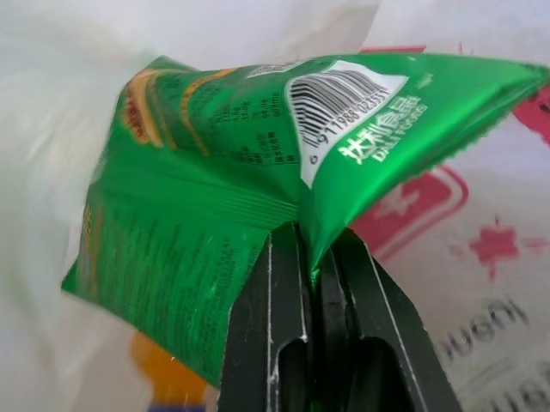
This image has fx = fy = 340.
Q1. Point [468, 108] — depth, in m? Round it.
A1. Roughly 0.07 m.

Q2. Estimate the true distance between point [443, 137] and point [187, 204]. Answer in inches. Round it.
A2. Roughly 3 in.

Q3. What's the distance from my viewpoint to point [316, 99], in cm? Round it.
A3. Roughly 9 cm.

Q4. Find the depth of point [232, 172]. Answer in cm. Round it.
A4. Roughly 12 cm.

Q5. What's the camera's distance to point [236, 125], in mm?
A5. Roughly 108 mm.

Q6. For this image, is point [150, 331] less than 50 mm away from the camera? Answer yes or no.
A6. No.

